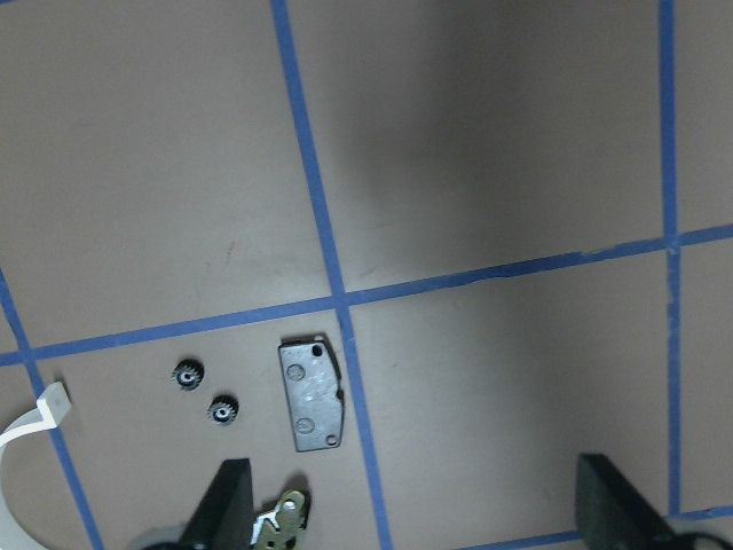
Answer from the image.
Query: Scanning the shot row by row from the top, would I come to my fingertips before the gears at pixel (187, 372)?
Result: No
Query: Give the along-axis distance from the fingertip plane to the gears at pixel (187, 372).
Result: Around 23.3 cm
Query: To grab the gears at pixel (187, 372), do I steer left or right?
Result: Left
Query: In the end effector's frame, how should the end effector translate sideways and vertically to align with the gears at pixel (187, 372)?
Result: Left 15.1 cm / down 4.1 cm
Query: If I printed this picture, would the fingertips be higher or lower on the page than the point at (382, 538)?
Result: Higher
